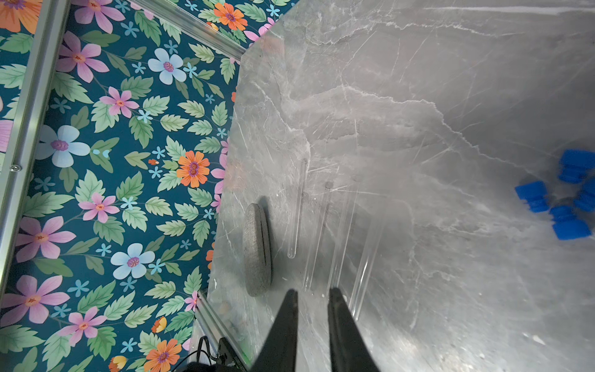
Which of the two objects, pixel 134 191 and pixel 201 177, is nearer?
pixel 134 191

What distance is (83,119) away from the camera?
19.32 inches

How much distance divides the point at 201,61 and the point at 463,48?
2.279ft

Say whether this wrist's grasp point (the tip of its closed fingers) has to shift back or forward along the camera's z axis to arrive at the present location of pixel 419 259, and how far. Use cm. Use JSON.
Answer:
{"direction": "forward", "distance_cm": 11.8}

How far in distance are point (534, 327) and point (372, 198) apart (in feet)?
0.525

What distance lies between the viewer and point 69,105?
47.4 cm

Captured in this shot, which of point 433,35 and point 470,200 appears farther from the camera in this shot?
point 433,35

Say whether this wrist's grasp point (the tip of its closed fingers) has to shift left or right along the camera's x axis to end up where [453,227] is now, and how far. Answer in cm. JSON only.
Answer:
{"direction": "right", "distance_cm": 13.8}

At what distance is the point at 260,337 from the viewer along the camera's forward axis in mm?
66

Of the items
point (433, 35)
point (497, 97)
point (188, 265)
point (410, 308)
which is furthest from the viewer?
point (188, 265)

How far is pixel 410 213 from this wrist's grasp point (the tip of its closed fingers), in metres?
0.173

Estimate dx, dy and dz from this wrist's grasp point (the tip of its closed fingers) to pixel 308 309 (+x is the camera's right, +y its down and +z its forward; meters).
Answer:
(0.003, 0.131, 0.219)

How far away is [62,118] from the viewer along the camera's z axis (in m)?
0.467

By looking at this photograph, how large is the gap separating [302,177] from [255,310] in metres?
0.273

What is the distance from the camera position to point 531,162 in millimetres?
164

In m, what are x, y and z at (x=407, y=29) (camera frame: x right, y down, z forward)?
(0.125, -0.175, 0.258)

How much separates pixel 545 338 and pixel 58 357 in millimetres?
865

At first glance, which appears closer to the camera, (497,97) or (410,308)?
(497,97)

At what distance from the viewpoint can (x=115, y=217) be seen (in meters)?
0.541

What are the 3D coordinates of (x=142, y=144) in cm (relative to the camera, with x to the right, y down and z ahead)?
(-45.2, -9.5, 57.1)

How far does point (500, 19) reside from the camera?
0.191 meters

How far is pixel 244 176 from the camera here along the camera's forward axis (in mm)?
536

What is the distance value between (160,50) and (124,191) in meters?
0.375

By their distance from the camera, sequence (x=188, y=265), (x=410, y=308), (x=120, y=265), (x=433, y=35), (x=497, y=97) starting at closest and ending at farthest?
(x=497, y=97), (x=410, y=308), (x=433, y=35), (x=120, y=265), (x=188, y=265)

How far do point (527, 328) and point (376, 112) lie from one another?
0.766 ft

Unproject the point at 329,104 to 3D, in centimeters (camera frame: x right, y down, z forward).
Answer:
(3.8, -11.8, 34.3)

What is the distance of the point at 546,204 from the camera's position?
151 millimetres
